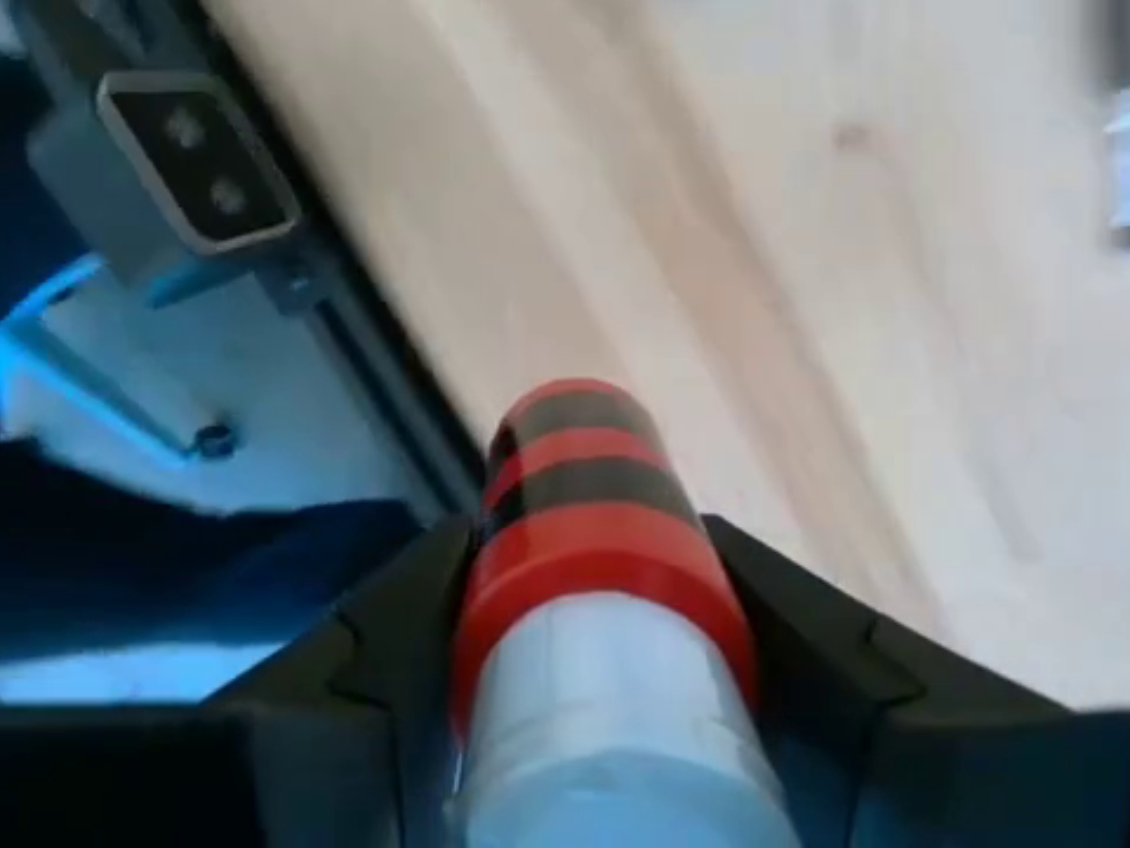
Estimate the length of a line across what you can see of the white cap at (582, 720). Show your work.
Real span ≈ 2.3 cm
Edges: (472, 720), (749, 720)
Span in pixels = 749 - 472 = 277 px
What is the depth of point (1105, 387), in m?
0.189
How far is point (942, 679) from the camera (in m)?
0.062
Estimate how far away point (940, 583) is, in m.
0.217
